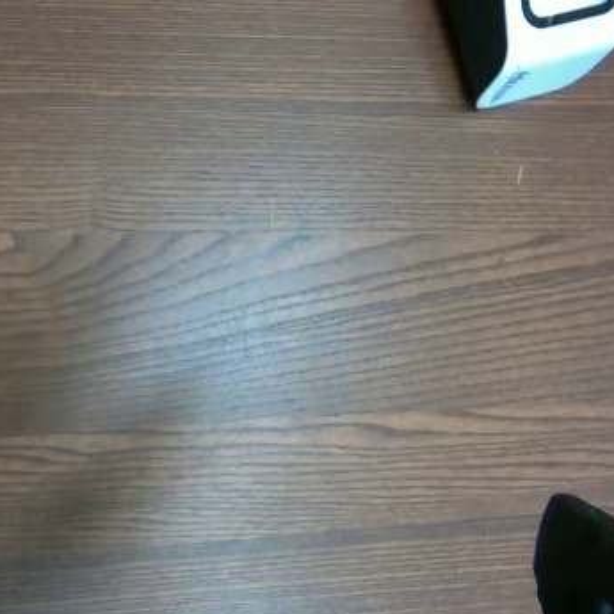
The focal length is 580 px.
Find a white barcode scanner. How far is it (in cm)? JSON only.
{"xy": [531, 43], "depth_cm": 34.7}
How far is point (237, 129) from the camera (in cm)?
37.8
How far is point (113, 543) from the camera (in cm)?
34.6
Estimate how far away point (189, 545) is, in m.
0.353
